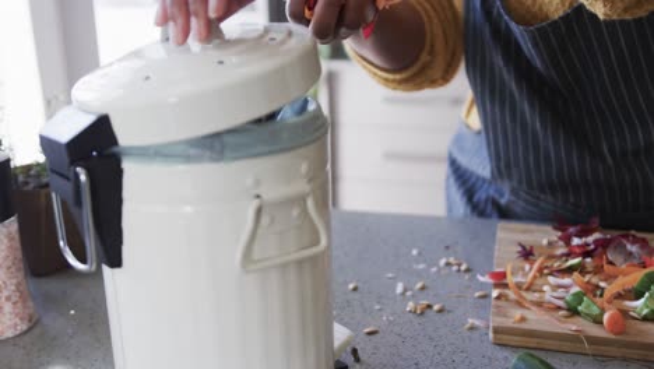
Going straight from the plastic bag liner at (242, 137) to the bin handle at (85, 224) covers 6 inches.
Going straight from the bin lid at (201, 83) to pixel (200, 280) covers 6 inches.
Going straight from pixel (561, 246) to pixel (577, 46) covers 9 inches.
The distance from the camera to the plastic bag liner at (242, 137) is 36 inches.
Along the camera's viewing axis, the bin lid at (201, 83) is 36 inches out.
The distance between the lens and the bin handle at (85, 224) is 37 inches.
